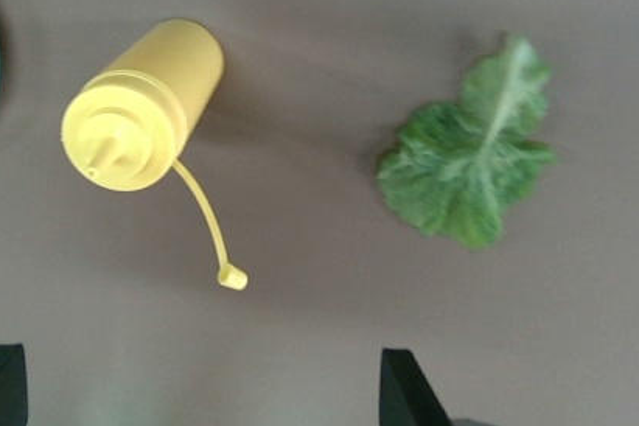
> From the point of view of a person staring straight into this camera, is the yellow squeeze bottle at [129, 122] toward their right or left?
right
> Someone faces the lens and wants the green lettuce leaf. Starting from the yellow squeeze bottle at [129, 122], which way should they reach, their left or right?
left
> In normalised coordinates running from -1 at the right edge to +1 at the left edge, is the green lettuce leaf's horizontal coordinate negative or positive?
negative
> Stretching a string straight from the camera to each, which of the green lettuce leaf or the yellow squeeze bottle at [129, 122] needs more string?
the green lettuce leaf
